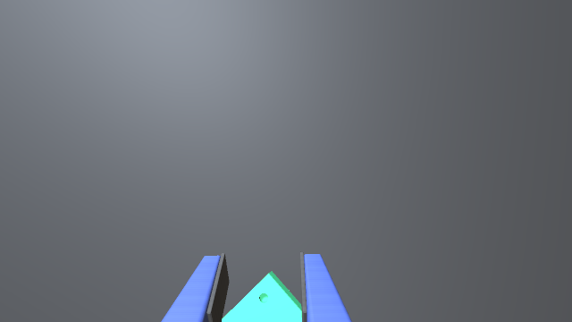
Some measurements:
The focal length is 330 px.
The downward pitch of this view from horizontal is 76 degrees.
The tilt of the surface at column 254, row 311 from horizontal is 0 degrees.
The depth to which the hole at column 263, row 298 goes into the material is 0.3 centimetres.
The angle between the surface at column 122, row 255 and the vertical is 90 degrees.
